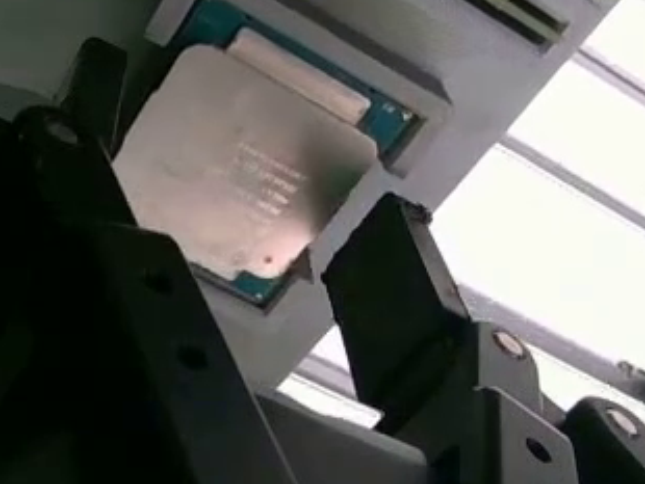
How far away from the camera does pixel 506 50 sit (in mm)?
140

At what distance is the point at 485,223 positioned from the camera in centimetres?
19.5

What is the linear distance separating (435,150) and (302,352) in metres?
0.06

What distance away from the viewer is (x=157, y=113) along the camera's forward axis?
5.86 inches

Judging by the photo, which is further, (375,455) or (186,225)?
(186,225)

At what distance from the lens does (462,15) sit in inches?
5.35

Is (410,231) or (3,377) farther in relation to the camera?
(410,231)

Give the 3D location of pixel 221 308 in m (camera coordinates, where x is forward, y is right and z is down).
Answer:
(0.194, -0.024, 0.016)

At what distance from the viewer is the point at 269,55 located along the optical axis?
147mm

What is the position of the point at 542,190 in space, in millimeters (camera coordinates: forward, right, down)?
(192, 48, -12)

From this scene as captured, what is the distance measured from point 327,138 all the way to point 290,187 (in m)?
0.01

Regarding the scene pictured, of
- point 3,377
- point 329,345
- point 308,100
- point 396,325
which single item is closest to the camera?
point 3,377

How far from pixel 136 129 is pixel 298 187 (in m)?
0.03

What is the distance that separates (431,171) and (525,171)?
2.4 centimetres

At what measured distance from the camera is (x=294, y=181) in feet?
0.53

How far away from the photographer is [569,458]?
0.10 m

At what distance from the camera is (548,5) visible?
0.13 meters

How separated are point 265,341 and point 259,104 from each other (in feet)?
0.23

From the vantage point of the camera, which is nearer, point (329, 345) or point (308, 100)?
point (308, 100)

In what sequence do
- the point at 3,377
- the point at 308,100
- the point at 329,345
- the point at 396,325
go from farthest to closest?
the point at 329,345, the point at 308,100, the point at 396,325, the point at 3,377

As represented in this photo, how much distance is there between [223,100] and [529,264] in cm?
9.1

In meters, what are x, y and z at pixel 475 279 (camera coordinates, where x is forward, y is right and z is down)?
(0.204, 0.036, 0.009)

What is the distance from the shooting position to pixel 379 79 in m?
0.15
